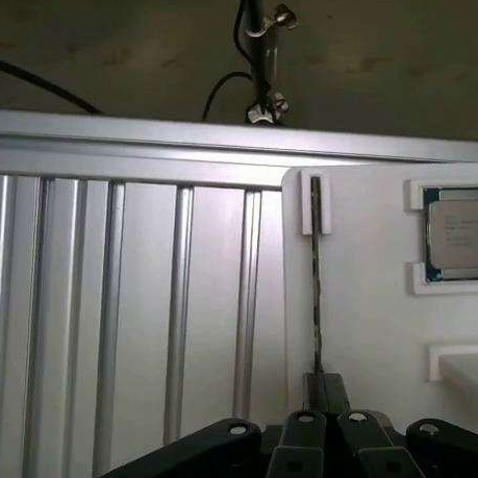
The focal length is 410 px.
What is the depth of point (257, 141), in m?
0.242
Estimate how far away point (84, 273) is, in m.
0.237
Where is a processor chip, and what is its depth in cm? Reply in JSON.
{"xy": [463, 217], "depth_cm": 22.4}
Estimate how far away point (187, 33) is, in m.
1.106
